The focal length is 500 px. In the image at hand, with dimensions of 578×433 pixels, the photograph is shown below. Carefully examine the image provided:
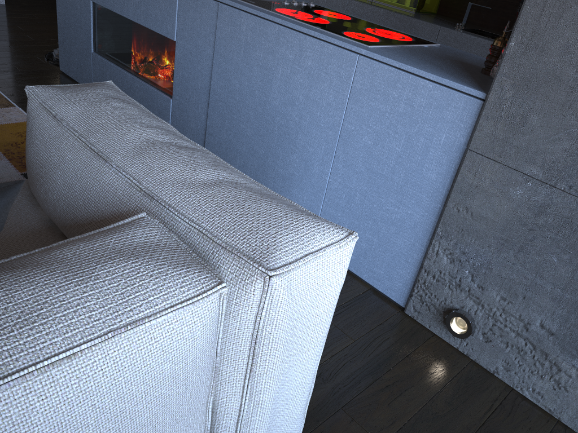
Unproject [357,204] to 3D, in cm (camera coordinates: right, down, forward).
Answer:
(26, -6, 191)

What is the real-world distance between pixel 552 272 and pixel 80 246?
1.27 metres

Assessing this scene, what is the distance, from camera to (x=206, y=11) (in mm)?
2254

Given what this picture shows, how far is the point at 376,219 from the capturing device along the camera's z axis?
1867mm

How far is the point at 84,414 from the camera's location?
2.25 feet

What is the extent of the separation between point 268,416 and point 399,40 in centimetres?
154

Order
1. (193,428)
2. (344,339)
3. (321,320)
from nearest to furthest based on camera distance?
(193,428) < (321,320) < (344,339)

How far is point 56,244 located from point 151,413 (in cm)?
32

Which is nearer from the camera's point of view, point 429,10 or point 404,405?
point 404,405

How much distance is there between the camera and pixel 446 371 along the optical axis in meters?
1.65

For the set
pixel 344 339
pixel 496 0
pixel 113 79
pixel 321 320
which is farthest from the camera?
pixel 496 0

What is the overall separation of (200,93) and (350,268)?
114 centimetres

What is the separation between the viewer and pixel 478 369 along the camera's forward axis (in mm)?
1688

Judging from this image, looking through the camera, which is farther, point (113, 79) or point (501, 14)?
point (501, 14)

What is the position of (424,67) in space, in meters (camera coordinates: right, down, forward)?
(0.44, -0.50, 1.64)

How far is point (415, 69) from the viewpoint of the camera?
5.26 ft

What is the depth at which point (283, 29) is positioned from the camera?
195 centimetres

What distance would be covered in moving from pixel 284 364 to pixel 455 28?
3.64 metres

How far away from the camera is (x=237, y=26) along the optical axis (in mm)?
2132

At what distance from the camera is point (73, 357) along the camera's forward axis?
66 cm

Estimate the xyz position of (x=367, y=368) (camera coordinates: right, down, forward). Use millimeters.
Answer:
(252, 476, 1600)

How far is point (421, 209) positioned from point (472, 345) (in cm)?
49

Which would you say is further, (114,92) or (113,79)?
(113,79)
